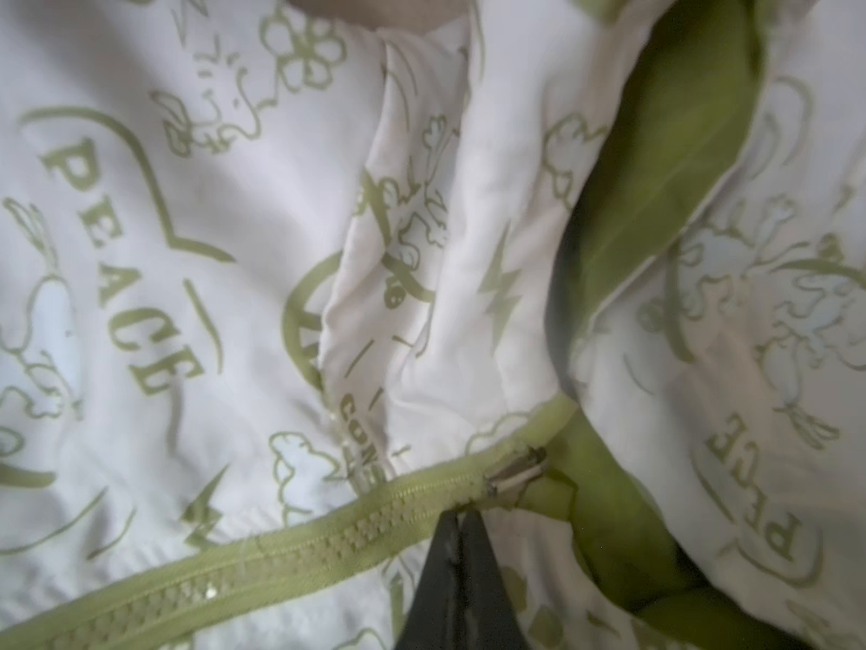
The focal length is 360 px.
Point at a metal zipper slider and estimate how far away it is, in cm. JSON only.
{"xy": [525, 468], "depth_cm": 10.3}
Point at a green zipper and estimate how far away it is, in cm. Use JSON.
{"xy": [248, 574], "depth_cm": 8.8}
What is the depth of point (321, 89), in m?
0.073
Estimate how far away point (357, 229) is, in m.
0.078
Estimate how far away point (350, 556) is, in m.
0.093
